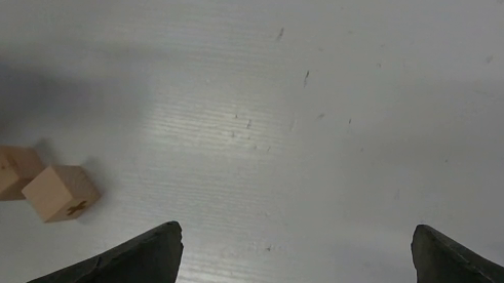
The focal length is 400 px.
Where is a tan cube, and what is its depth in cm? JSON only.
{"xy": [61, 194], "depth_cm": 27.3}
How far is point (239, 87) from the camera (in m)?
0.28
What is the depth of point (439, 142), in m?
0.27
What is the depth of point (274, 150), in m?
0.28
